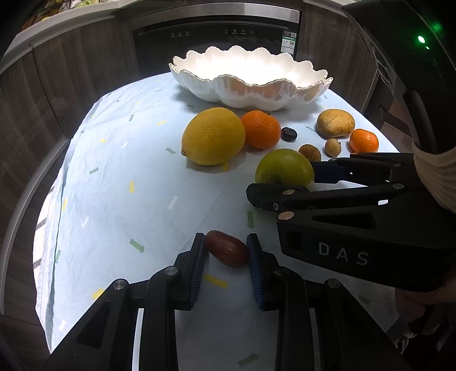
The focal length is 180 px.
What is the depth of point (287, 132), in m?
0.20
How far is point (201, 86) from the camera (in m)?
0.19
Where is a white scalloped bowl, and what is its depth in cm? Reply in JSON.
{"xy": [263, 78], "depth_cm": 32.6}
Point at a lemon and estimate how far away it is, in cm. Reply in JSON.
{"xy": [214, 137], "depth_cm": 14.2}
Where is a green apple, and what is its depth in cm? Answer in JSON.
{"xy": [282, 166], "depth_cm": 12.0}
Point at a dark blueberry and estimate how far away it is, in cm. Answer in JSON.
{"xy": [288, 134], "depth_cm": 19.7}
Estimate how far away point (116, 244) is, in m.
0.12
